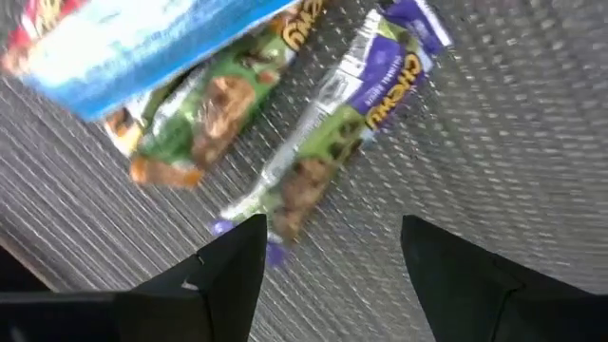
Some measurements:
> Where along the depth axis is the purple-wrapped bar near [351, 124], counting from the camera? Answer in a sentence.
The purple-wrapped bar near [351, 124] appears at a camera distance of 12 cm.
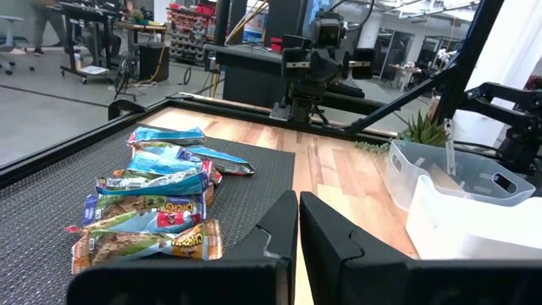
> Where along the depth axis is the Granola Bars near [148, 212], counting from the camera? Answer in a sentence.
The Granola Bars near [148, 212] appears at a camera distance of 34 cm.
